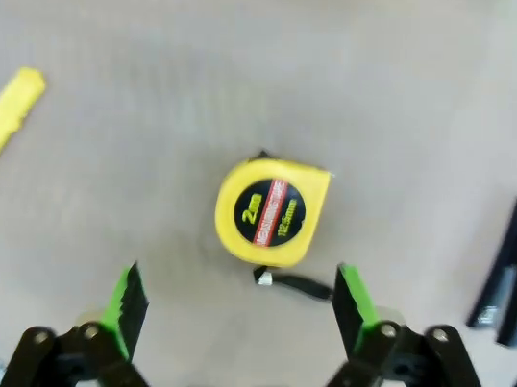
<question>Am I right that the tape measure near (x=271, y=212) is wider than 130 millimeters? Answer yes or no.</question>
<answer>no</answer>
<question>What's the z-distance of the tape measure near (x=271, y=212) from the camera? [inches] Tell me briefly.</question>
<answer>The depth of the tape measure near (x=271, y=212) is 7.4 inches.</answer>
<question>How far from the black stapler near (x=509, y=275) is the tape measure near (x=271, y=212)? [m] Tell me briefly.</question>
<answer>The distance from the tape measure near (x=271, y=212) to the black stapler near (x=509, y=275) is 0.213 meters.</answer>
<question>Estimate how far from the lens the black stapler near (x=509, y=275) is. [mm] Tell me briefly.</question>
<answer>The depth of the black stapler near (x=509, y=275) is 210 millimeters.</answer>
